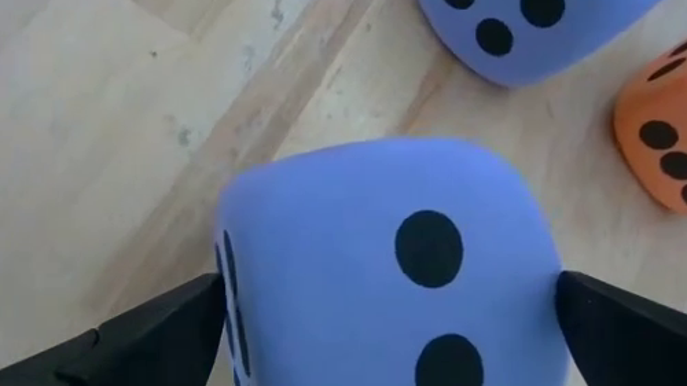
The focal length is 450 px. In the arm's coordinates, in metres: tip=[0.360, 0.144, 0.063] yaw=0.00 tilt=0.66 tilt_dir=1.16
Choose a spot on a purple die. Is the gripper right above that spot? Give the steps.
Purple die: pixel (390, 265)
Going straight down, the gripper lands at: (390, 291)
Error right in the image ≈ -0.004 m
Error up in the image ≈ 0.005 m
Image right, in the arm's axes = (cos(yaw), sin(yaw)) = (cos(0.00), sin(0.00)) = (1.000, 0.000)
Image up, in the arm's axes = (-sin(yaw), cos(yaw)) = (0.000, 1.000)
Move = error right × image right + error up × image up = -0.004 × (1.000, 0.000) + 0.005 × (0.000, 1.000) = (-0.004, 0.005) m
Goal = tip + move = (0.360, 0.144) + (-0.004, 0.005) = (0.356, 0.149) m
Distance to move = √((-0.004)² + 0.005²) = 0.006 m
Lined up (within 0.02 m)? 0.006 < 0.02, so yes
